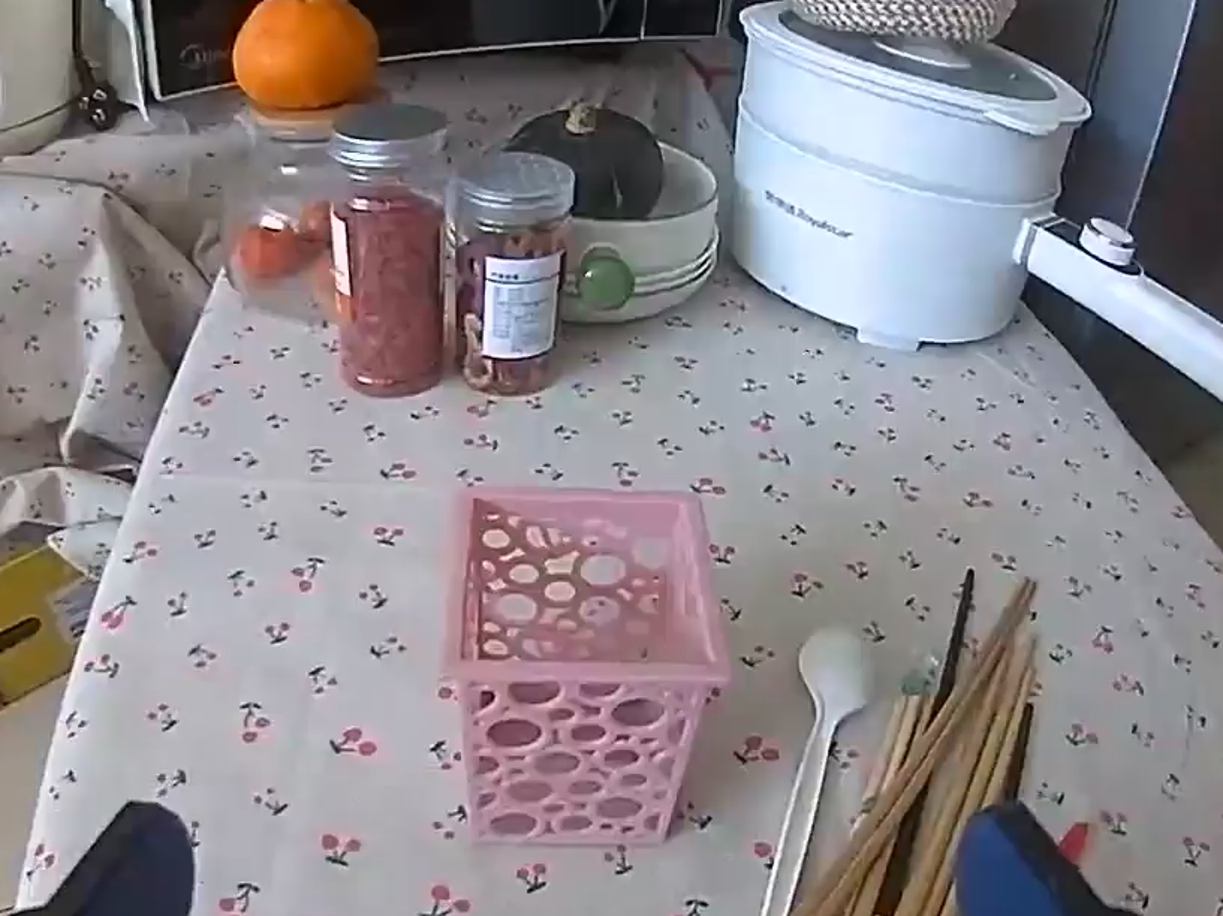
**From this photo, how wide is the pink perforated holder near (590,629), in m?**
Around 0.072m across.

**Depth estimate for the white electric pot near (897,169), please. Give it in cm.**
46.3cm, roughly.

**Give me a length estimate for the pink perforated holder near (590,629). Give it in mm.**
Approximately 117mm.

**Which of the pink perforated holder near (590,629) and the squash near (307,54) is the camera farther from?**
The squash is deeper.

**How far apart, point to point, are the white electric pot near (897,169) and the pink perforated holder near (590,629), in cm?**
Best guess: 33.1cm.

